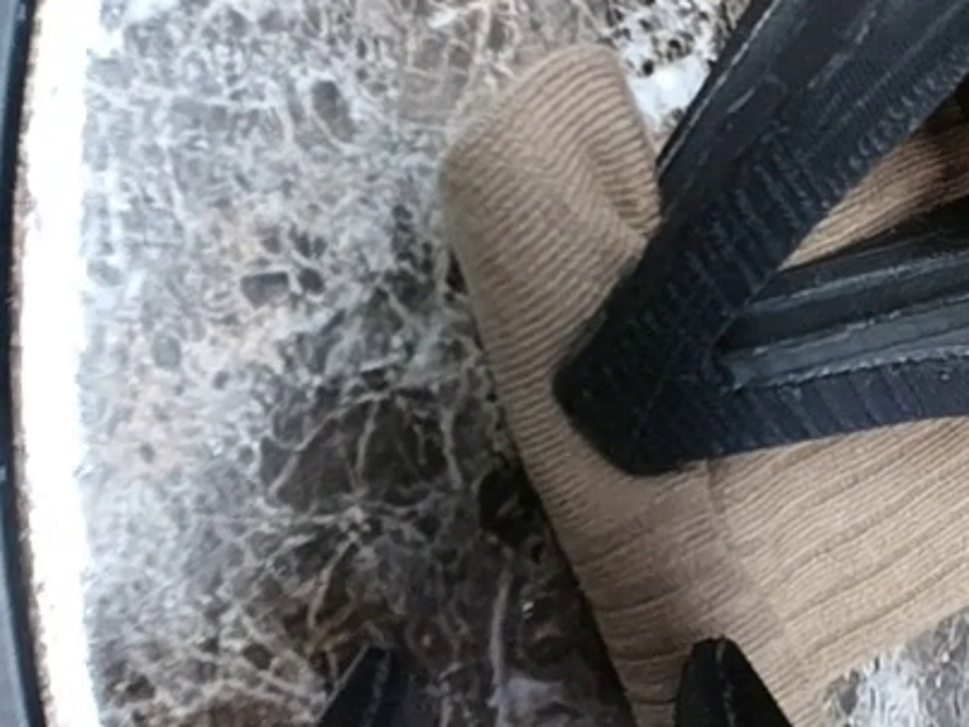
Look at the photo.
Q1. A list of the two items meant to run from right to left was accidentally written left to right. Which item heads that mistaken list, the tan sock at [819, 550] or the bare marble at [274, 483]?
A1. the bare marble

Q2. If a zoomed-in crop is centered on the tan sock at [819, 550] and I want it on the bare marble at [274, 483] instead, which way do I slide the crop, right or left?
A2. left

